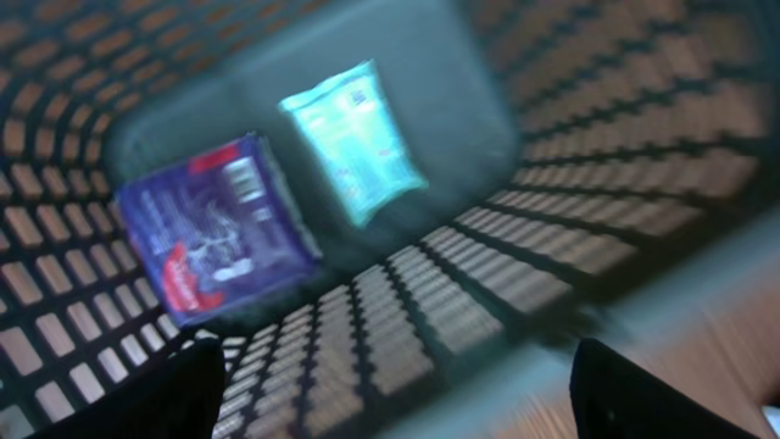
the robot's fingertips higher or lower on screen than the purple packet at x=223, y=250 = lower
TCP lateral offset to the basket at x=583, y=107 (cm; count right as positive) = 14.0
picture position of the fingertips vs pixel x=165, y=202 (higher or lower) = lower
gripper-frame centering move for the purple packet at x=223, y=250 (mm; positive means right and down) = -132, 85
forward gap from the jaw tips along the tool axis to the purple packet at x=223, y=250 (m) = 0.197
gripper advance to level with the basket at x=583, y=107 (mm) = 225
